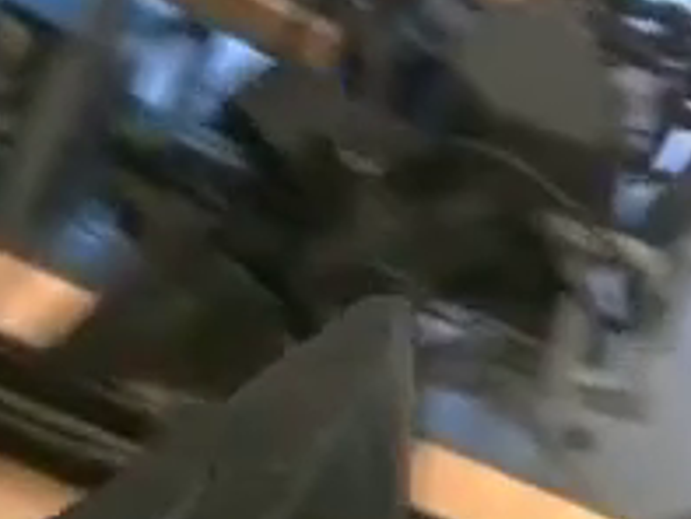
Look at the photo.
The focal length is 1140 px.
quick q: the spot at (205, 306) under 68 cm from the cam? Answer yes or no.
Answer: Yes
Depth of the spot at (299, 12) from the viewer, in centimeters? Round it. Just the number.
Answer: 176
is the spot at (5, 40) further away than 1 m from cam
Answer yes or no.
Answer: Yes
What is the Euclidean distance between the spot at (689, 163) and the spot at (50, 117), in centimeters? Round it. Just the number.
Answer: 114
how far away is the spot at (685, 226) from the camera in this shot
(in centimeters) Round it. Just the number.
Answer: 214
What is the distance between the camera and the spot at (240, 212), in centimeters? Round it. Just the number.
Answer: 43
